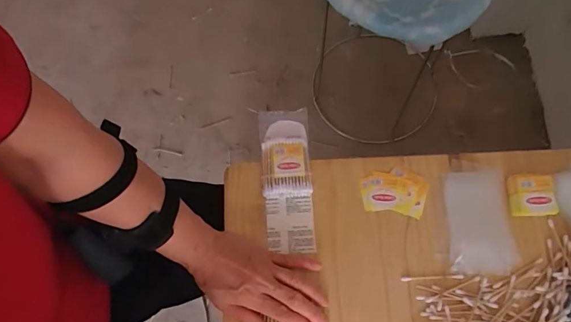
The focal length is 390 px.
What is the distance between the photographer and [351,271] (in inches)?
18.18

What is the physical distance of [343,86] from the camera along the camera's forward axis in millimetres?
1138

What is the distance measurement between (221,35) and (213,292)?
3.082ft

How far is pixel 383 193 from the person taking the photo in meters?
0.492

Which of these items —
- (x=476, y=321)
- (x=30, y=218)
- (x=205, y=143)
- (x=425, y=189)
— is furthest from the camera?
(x=205, y=143)

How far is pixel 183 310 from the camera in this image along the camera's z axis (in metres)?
0.899

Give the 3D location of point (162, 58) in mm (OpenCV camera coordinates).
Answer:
(-357, -296, 1158)

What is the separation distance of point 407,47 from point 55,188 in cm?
100.6

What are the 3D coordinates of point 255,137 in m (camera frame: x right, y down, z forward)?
(-0.081, -0.061, 1.070)

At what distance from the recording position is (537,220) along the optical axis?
464 millimetres

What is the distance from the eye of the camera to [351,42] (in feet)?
3.731

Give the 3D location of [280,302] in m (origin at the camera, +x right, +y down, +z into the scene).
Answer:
(-0.006, 0.155, 0.425)

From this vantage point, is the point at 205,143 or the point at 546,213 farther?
the point at 205,143

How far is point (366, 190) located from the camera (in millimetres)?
494

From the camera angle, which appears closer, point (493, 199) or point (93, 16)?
point (493, 199)

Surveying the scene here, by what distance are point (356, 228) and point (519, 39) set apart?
0.865m

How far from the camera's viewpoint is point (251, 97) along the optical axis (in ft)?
3.627

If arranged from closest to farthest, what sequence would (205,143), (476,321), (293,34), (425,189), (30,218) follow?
1. (30,218)
2. (476,321)
3. (425,189)
4. (205,143)
5. (293,34)

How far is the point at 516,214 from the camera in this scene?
466mm

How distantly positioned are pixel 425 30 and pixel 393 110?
0.424 m

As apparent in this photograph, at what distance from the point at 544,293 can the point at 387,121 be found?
70.9 centimetres

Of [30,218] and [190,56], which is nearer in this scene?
[30,218]

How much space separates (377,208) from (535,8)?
2.812 feet
